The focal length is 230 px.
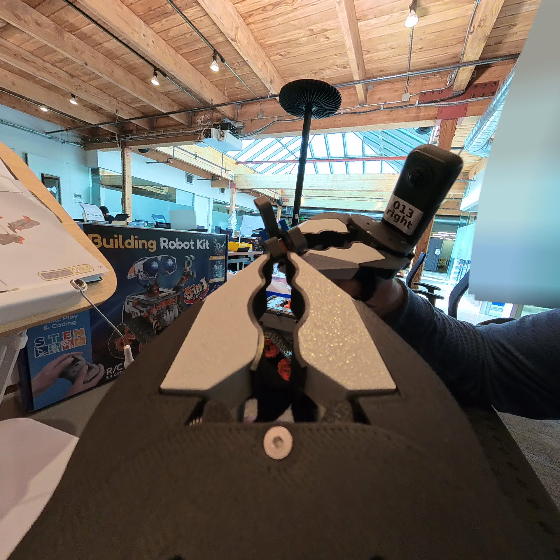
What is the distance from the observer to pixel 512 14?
233.6cm

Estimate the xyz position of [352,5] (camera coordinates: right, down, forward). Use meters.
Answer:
(0.748, -2.835, 2.425)

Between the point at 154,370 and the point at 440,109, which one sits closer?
the point at 154,370

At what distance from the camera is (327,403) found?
0.225ft

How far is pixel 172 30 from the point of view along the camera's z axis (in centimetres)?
302.9

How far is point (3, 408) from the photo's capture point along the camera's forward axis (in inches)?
11.03

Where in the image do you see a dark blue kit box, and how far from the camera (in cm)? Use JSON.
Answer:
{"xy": [151, 272], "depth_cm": 37.3}

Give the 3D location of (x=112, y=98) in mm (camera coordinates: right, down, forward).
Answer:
(-3296, -3571, 4613)

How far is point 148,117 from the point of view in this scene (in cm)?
470.2

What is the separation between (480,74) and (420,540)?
4765 mm

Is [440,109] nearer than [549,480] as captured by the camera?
No

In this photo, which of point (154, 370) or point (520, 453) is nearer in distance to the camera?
point (154, 370)

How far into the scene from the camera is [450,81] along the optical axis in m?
3.157

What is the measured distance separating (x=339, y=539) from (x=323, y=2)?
3.861 m

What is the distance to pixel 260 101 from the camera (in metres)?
4.395

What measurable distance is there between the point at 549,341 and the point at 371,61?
4.328m

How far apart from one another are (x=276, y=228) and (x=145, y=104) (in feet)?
20.855

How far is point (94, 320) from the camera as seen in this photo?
1.033ft
